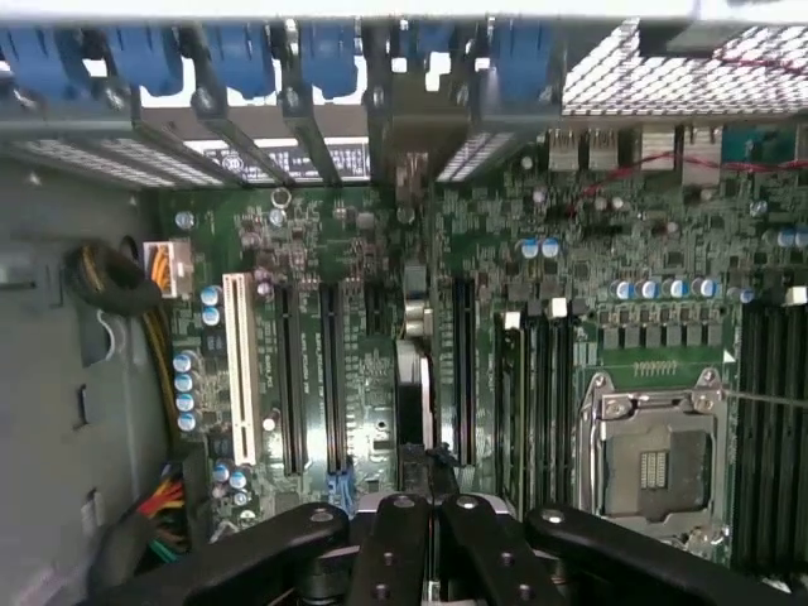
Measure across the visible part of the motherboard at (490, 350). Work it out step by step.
Actual span ~ 27.4 cm
Edges: (174, 358), (746, 344)
Span in the image = sqrt((746 - 174)**2 + (358 - 344)**2) = 572 px
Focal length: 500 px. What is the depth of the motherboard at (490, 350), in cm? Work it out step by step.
Distance = focal length * actual span / span in the image = 500 * 27.4 / 572 = 24.0 cm
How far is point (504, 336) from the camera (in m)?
0.23
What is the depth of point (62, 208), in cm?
16.4
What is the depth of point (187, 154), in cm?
15.4
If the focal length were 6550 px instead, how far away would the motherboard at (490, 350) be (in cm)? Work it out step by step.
Distance = focal length * actual span / span in the image = 6550 * 27.4 / 572 = 313.8 cm
